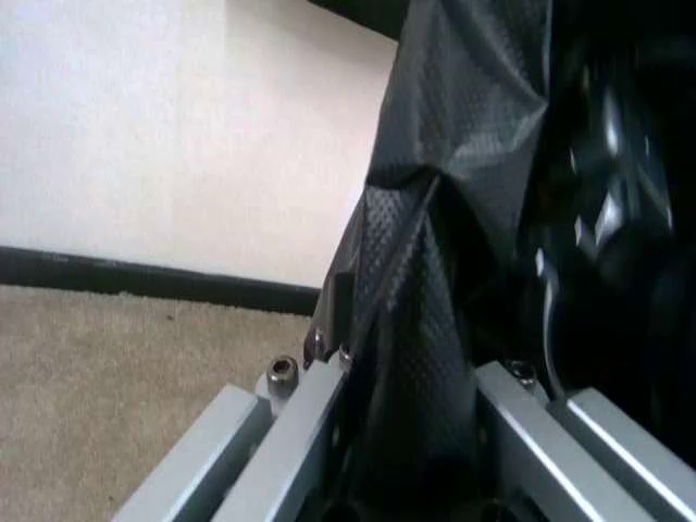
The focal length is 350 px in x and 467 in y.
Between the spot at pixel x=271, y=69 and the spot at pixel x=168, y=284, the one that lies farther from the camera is the spot at pixel x=168, y=284.
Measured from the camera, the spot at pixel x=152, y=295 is 57.5 cm away.
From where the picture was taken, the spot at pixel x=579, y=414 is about 7.4 cm away.
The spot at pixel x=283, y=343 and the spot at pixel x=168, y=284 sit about 20.2 cm from each other.
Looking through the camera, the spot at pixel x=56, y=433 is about 42.9 cm away.
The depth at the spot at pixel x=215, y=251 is 56.2 cm.
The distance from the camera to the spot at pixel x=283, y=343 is 62.0 cm.
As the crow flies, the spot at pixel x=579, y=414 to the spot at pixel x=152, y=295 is 61.9 cm.
